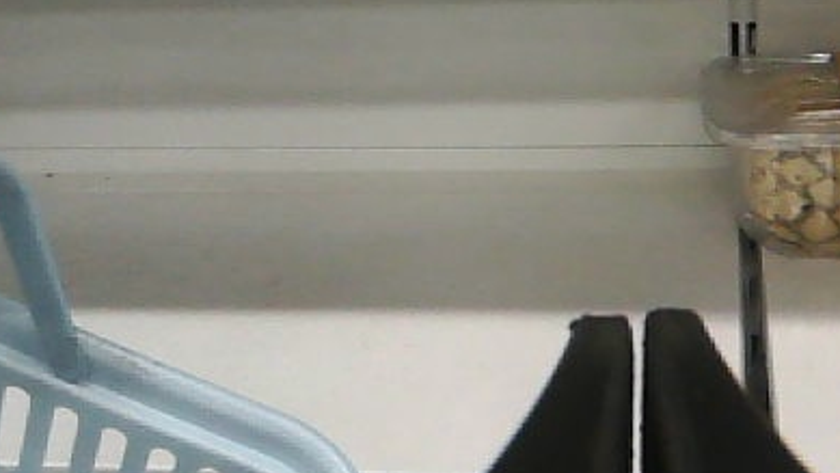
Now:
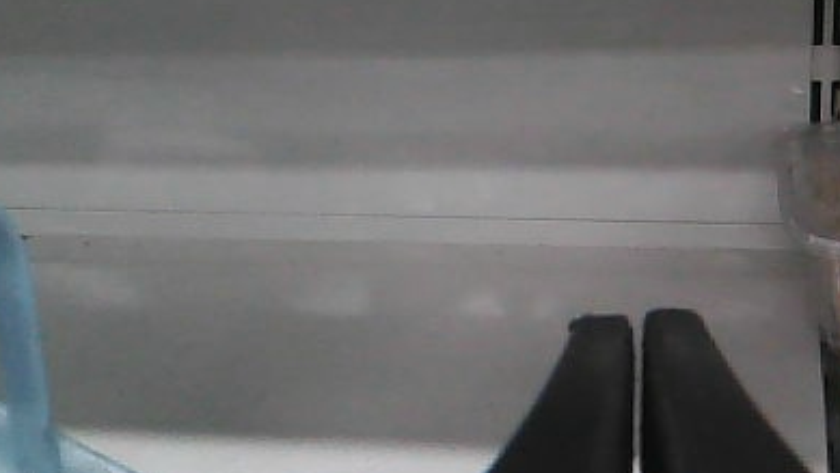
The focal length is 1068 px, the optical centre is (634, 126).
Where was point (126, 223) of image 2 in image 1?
[142, 161]
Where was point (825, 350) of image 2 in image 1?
[742, 235]
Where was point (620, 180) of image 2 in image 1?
[572, 111]
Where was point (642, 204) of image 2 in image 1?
[591, 131]
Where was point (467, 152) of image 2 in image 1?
[441, 90]
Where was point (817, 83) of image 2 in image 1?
[735, 24]
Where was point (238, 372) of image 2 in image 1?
[252, 270]
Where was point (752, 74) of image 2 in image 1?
[681, 17]
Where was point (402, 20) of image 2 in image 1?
out of view
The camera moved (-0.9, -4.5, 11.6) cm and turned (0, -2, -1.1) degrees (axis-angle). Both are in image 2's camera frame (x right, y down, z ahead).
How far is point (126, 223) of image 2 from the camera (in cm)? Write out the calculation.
Same point in image 1: (142, 161)
Lens distortion: small
Without the rotation = (142, 161) rotated by (0, 2, 1.1) degrees = (186, 152)
Disparity in y = 152 - 223 = -71 px
Pixels from centre = 152 - 126 = 26 px
Depth = (focal length * move down - pixels from centre * move ahead) / disparity = (1068 * (-4.5) - 26 * 11.6) / (-71) = (-4806 - 301.6) / (-71) = -5107.6 / (-71) = 71.9 cm
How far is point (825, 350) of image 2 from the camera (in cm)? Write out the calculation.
Same point in image 1: (742, 235)
Lens distortion: small
Without the rotation = (742, 235) rotated by (0, 2, 1.1) degrees = (778, 238)
Disparity in y = 238 - 350 = -112 px
Pixels from centre = 238 - 126 = 112 px
Depth = (focal length * move down - pixels from centre * move ahead) / disparity = (1068 * (-4.5) - 112 * 11.6) / (-112) = (-4806 - 1299.2) / (-112) = -6105.2 / (-112) = 54.5 cm
